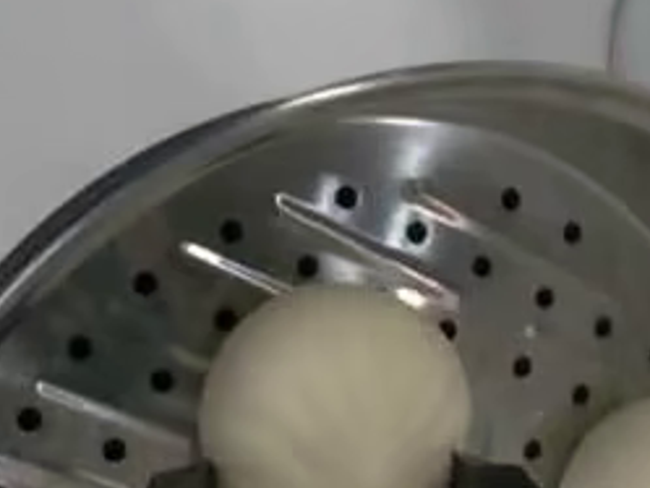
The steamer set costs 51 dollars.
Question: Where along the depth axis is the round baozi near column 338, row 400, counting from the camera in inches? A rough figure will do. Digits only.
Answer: 9

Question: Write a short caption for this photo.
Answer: Pale round buns on a metal steamer tray

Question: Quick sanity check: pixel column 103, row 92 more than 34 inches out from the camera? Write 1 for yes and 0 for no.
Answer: 0

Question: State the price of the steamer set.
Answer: The steamer set costs 51 dollars.

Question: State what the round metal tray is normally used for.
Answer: Steaming food

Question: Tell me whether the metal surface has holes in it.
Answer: Yes, the metal surface has holes in it.

